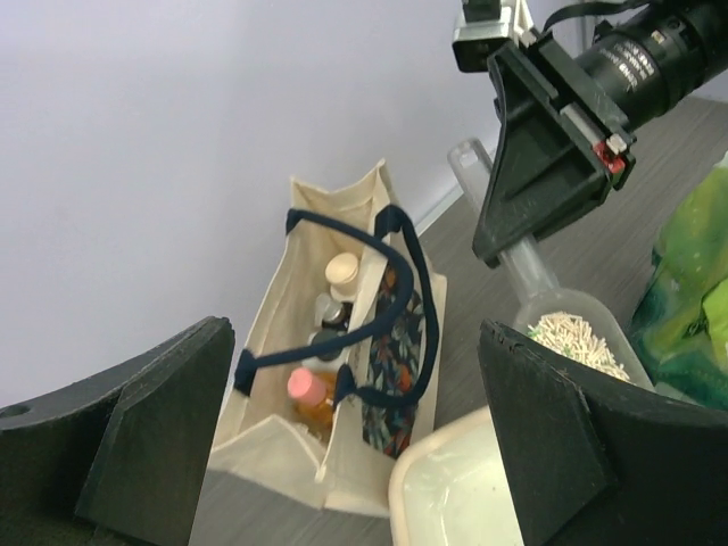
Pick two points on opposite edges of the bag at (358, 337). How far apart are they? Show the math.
True span ≈ 20.5 cm
Edges: (261, 307), (438, 362)
Span in the image = √((438 − 261)² + (362 − 307)²) = 185 px
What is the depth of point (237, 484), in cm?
64.7
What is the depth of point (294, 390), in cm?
44.1
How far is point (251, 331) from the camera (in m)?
0.432
